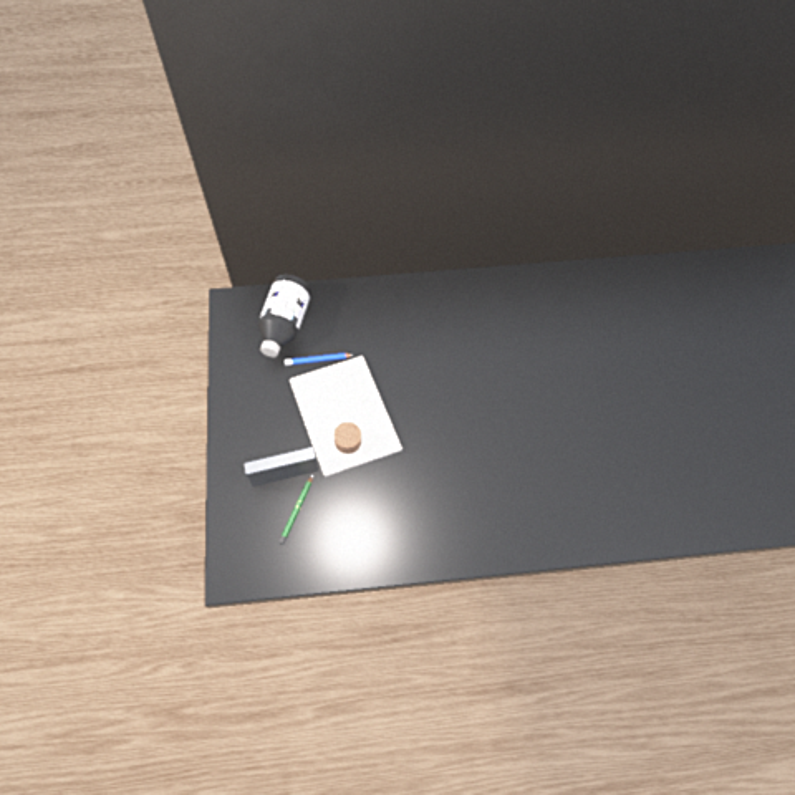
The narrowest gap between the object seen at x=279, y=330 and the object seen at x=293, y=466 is 0.196 m.
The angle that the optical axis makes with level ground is 64 degrees.
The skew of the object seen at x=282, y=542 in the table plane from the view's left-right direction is 70 degrees.
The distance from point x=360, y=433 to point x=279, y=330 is 0.231 m.
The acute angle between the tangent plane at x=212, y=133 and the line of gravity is 0 degrees.
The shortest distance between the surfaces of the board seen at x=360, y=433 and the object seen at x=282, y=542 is 0.017 m.
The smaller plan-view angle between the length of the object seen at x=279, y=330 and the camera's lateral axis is 77 degrees.
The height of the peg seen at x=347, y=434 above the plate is 0.030 m.
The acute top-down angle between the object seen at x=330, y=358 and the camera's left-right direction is 9 degrees.
